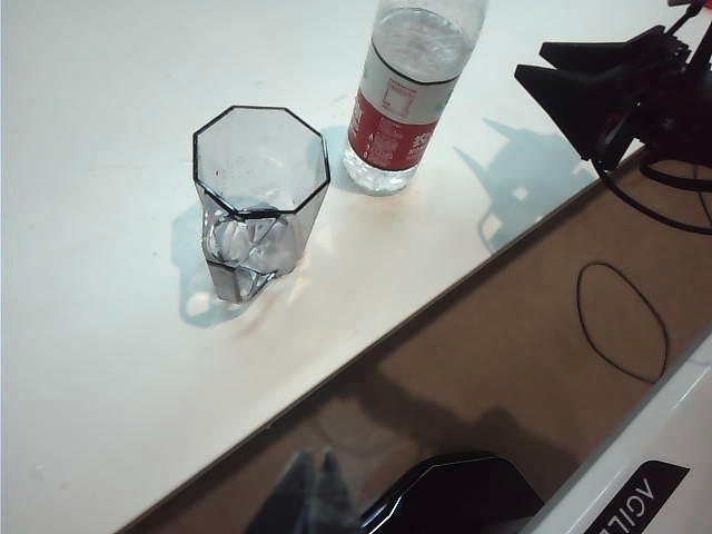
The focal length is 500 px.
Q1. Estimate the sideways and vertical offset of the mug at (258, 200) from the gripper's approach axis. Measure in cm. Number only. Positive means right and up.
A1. (-7.8, -6.7)

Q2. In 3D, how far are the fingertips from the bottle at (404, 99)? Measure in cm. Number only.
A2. 28.1

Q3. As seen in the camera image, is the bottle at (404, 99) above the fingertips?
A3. yes

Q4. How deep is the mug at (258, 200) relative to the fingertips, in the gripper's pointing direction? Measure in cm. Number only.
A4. 31.0

